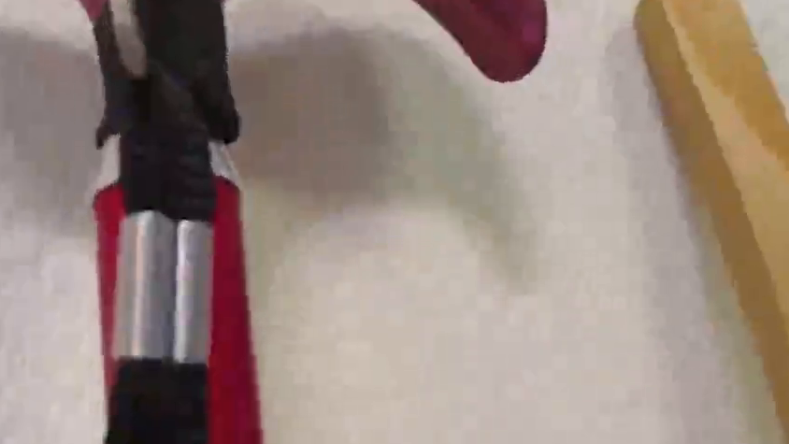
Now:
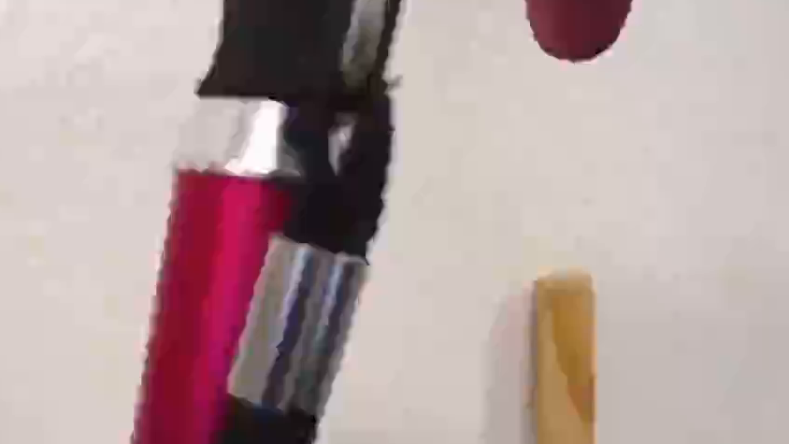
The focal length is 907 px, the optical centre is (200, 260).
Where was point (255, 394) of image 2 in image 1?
moved
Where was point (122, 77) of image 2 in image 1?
out of view
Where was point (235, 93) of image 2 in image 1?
moved
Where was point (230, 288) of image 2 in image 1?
moved
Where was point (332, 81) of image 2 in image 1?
moved
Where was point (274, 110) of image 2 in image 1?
moved
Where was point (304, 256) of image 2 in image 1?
moved
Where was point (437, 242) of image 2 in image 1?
out of view
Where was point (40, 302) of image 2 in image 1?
out of view
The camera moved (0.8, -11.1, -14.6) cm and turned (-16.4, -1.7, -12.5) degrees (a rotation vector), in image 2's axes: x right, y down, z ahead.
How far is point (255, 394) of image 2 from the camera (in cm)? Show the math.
Match in image 1: it moved, so can't triangulate
Depth ~ 9.6 cm
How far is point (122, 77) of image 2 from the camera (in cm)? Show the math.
Match in image 1: out of view, so can't triangulate
Depth ~ 26.7 cm
